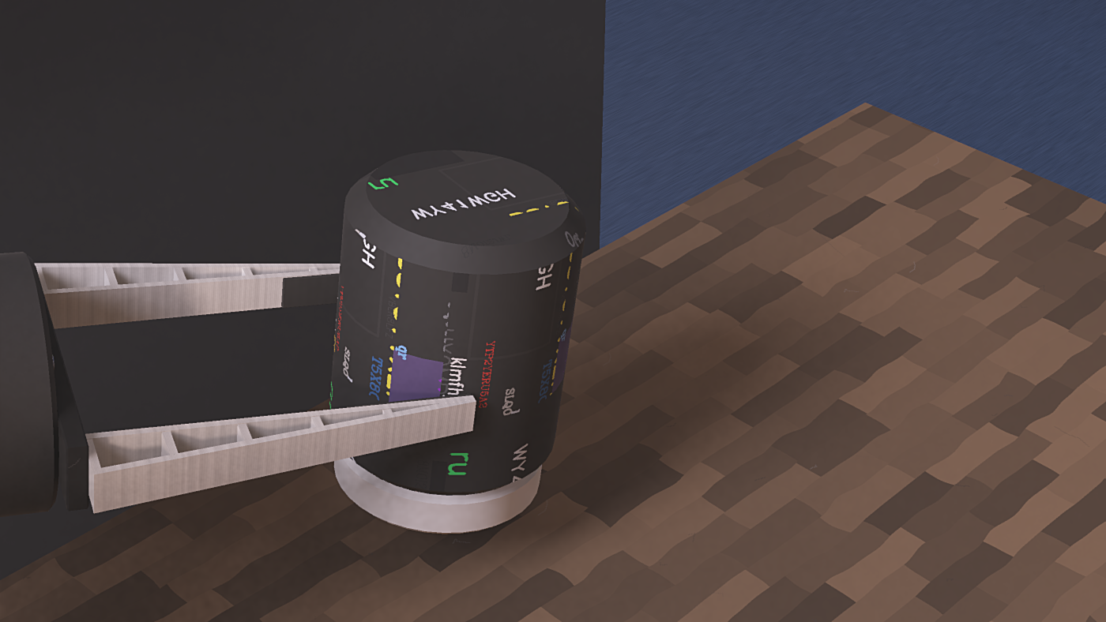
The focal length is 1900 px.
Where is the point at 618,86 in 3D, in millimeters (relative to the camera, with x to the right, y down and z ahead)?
(82, -279, 2360)

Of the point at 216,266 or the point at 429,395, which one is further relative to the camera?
the point at 216,266

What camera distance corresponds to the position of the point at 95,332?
2.804 feet

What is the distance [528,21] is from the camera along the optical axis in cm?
98.1

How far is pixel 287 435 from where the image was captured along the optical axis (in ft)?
1.757

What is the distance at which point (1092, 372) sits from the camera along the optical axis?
72.6cm

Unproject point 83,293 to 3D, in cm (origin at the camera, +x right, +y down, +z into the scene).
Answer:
(-14.5, -0.5, 58.7)

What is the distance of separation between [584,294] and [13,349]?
0.297 meters

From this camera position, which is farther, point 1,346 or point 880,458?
point 880,458

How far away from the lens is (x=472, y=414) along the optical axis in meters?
0.565

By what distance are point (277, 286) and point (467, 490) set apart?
9.2cm

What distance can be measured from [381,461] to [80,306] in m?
0.105

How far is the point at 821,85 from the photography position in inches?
93.14

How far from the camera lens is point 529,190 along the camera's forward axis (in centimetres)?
58.2

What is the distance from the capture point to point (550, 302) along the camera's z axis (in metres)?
0.565

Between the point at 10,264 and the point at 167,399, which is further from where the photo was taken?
the point at 167,399

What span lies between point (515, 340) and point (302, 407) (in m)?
0.433
